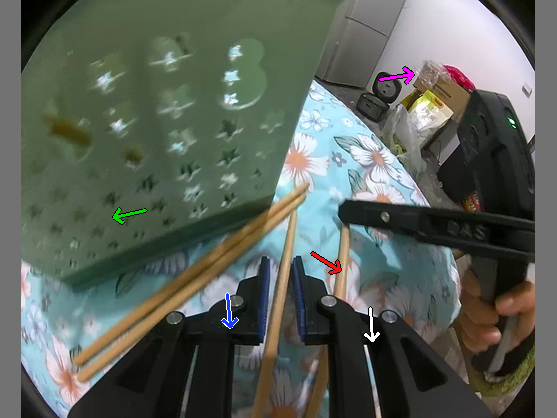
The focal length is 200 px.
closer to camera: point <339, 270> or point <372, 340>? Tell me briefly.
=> The nearer one is point <372, 340>.
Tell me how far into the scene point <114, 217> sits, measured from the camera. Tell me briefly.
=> Somewhere near 6.8 centimetres.
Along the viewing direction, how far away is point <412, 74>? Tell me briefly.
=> 120.6 centimetres from the camera.
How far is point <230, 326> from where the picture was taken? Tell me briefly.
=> I'd estimate 6.8 centimetres.
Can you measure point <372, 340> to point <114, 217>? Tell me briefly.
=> Just about 12.5 centimetres.
